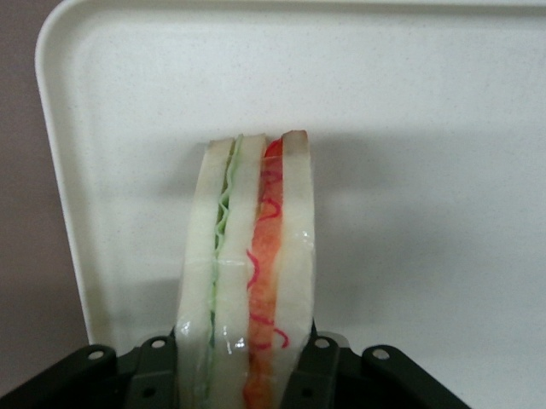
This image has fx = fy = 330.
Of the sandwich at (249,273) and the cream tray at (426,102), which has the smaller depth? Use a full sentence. Weighing the sandwich at (249,273) against the cream tray at (426,102) for camera distance, the nearer is the sandwich.
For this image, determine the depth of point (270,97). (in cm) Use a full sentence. The picture puts point (270,97) at a depth of 15.7 centimetres.
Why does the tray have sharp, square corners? The tray's visible corner is actually rounded, not sharp and square.
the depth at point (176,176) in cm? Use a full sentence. From the lens, point (176,176) is about 16.6 centimetres away.
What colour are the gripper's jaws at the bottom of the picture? The gripper's jaws are black.
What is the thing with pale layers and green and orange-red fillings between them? A wrapped sandwich.
